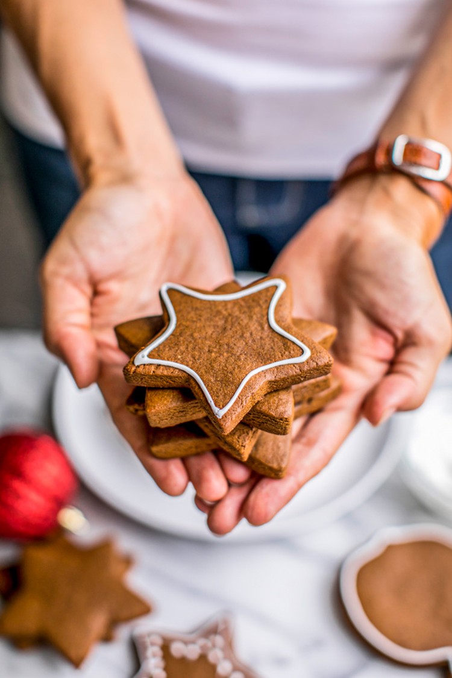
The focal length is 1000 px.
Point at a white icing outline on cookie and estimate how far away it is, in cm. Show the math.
Position in the image: (222, 297)
Opposite edges: (135, 357), (301, 342)
Size in pixels = sqrt((301 - 135)^2 + (357 - 342)^2) = 167 px
Physical size: about 8.0 cm
Distance from the camera = focal length * physical size / size in pixels = 1000 * 8.0 / 167 = 47.9 cm
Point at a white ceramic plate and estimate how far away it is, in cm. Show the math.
Position in the image: (180, 511)
Opposite edges: (69, 455), (373, 490)
Size in pixels = sqrt((373 - 69)^2 + (490 - 455)^2) = 306 px
Physical size: about 17.9 cm
Distance from the camera = focal length * physical size / size in pixels = 1000 * 17.9 / 306 = 58.5 cm
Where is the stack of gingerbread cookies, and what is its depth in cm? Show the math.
Position in the image: (227, 373)
Opposite edges: (125, 369), (339, 383)
Size in pixels = sqrt((339 - 125)^2 + (383 - 369)^2) = 214 px
Physical size: about 10.0 cm
Distance from the camera = focal length * physical size / size in pixels = 1000 * 10.0 / 214 = 46.7 cm
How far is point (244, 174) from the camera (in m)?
0.688
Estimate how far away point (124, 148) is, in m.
0.581
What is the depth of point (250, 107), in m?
0.634
